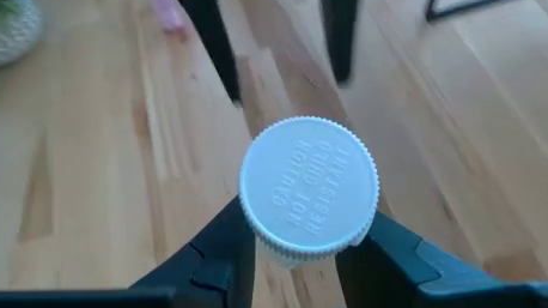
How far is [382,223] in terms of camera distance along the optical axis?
0.279 feet

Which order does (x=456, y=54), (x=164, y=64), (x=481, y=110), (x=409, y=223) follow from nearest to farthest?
1. (x=409, y=223)
2. (x=481, y=110)
3. (x=456, y=54)
4. (x=164, y=64)

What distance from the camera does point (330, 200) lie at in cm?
7.0

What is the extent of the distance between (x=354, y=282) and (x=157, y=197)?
266mm

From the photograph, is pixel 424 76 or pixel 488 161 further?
pixel 424 76

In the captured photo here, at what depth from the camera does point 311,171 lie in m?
0.072

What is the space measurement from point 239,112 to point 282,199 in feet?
0.961

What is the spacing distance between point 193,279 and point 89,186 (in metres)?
0.313

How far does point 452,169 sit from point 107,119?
1.019 feet

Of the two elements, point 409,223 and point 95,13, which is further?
point 95,13

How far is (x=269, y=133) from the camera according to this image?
0.075m

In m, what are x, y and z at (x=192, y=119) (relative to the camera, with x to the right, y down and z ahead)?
(-0.076, -0.032, 0.359)

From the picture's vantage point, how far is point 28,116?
1.235 ft

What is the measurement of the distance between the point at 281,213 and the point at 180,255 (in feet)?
0.065

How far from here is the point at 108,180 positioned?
33.7 centimetres

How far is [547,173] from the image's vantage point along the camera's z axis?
0.305m

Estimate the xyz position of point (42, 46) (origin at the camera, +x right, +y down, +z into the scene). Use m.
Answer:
(-0.259, -0.120, 0.420)

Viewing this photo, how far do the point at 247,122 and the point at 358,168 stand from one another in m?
0.284

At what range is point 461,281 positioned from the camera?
2.44 inches

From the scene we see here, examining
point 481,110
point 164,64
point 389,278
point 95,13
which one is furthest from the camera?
point 95,13

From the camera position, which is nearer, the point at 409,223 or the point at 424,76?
the point at 409,223

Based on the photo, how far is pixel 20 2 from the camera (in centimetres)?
37.2

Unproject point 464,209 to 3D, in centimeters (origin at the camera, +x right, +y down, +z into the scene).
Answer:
(14.4, 4.1, 29.9)
